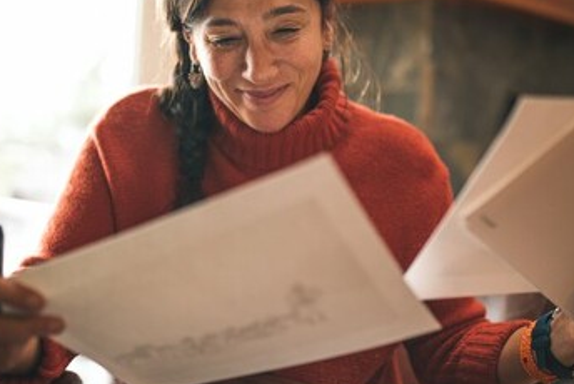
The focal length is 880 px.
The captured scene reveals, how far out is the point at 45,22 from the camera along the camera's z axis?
2.35 metres

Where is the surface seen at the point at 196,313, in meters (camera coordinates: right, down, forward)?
(-0.06, 0.08, 0.58)

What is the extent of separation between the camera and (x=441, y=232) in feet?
2.10

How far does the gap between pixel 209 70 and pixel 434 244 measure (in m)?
0.50

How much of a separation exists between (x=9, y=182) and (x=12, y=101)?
0.21 m

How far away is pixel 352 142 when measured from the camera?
1236 mm

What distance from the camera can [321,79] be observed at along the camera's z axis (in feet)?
4.01

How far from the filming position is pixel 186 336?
0.60 m

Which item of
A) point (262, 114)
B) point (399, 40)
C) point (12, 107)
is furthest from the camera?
point (399, 40)

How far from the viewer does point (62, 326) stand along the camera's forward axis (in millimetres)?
617

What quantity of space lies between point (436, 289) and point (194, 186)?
54 centimetres

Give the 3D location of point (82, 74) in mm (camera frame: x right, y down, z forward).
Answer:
(-565, -325, 2451)

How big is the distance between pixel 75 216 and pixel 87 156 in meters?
0.10

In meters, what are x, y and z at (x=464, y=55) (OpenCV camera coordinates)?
(0.63, -0.48, 3.16)

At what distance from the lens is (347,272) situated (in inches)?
21.3

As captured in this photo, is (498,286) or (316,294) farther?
(498,286)

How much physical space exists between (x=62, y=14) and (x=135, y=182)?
4.57 feet

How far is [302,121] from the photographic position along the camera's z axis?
3.86 feet

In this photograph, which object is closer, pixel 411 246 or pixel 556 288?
pixel 556 288

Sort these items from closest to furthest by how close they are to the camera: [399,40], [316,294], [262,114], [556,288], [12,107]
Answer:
[316,294] < [556,288] < [262,114] < [12,107] < [399,40]

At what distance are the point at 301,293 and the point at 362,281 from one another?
39 mm

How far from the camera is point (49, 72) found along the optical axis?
2375 mm
